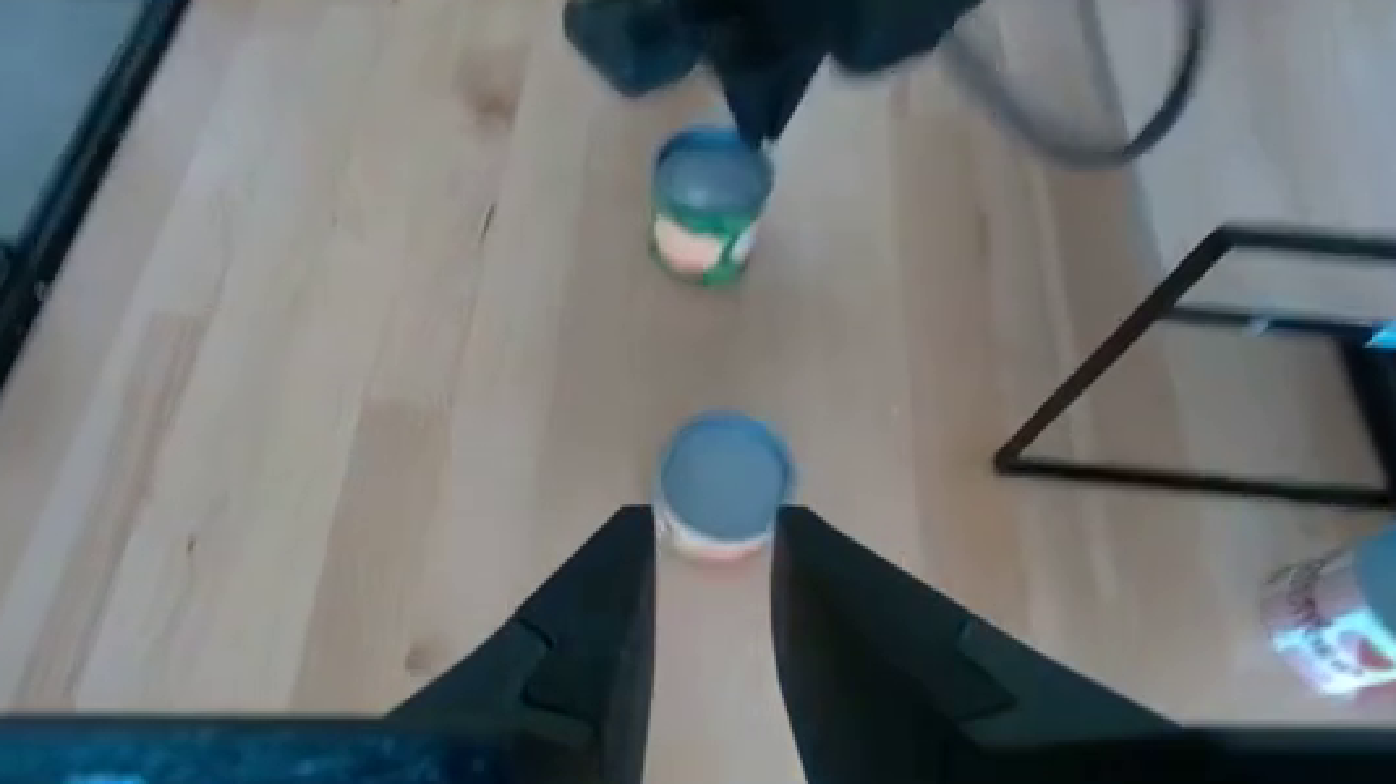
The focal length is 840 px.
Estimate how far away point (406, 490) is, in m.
0.41
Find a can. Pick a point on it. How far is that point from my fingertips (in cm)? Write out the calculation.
Where the fingertips would meet: at (692, 552), depth: about 10.9 cm
Can: at (714, 179), depth: about 43.0 cm
Forward = object depth - fingertip depth = 43.0 - 10.9 = 32.1 cm
Right of the fingertips: about 4.3 cm
Down from the fingertips: about -13.7 cm
Straight-line distance = sqrt(forward^2 + right^2 + down^2) = sqrt(32.1^2 + 4.3^2 + (-13.7)^2) = 35.2 cm
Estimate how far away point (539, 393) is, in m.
0.44
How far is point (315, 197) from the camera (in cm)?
49.6
